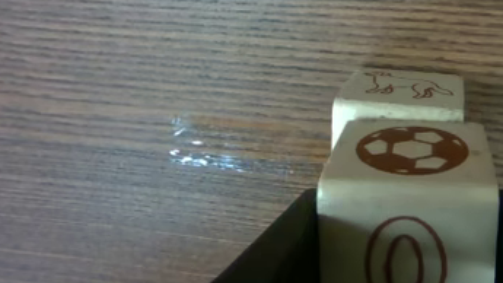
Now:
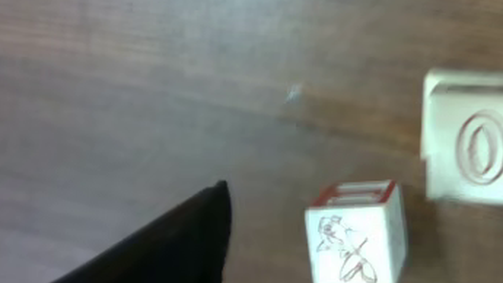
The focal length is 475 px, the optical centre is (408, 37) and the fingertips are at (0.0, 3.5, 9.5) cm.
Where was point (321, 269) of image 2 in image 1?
out of view
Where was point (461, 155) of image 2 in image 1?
[374, 277]
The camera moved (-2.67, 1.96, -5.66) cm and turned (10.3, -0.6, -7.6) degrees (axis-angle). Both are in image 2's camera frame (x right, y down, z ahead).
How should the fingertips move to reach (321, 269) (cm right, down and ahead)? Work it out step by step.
Same point in image 1: out of view, so can't triangulate
Estimated depth ~ 16.8 cm
Right of the camera = (x - centre x) * depth / focal length = (321 - 408) * 16.8 / 475 = -3.1 cm
Down from the camera = (y - centre y) * depth / focal length = (269 - 37) * 16.8 / 475 = 8.2 cm
Offset = (right, down, depth) - fingertips = (-3.1, 8.2, 16.8) - (0.0, 3.5, 9.5) = (-3.1, 4.7, 7.3) cm
Is that point where the fingertips would close? no
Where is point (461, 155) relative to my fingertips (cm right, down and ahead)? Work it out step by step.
Same point in image 1: (374, 277)
Lens distortion: small
Without the rotation = (374, 277) rotated by (-10.3, 0.6, 7.6) degrees = (334, 388)
Parallax in y = 388 - 155 = 233 px
Pixels from centre = 388 - 37 = 351 px
Depth = (focal length * move down - pixels from centre * move ahead) / parallax = (475 * 1.96 - 351 * (-5.66)) / 233 = (931 - (-1986.66)) / 233 = 2917.66 / 233 = 12.5 cm
Right of the camera = (x - centre x) * depth / focal length = (461 - 408) * 12.5 / 475 = 1.4 cm
Down from the camera = (y - centre y) * depth / focal length = (155 - 37) * 12.5 / 475 = 3.1 cm
Offset = (right, down, depth) - fingertips = (1.4, 3.1, 12.5) - (0.0, 3.5, 9.5) = (1.4, -0.4, 3.0) cm
Is that point where the fingertips would close? no
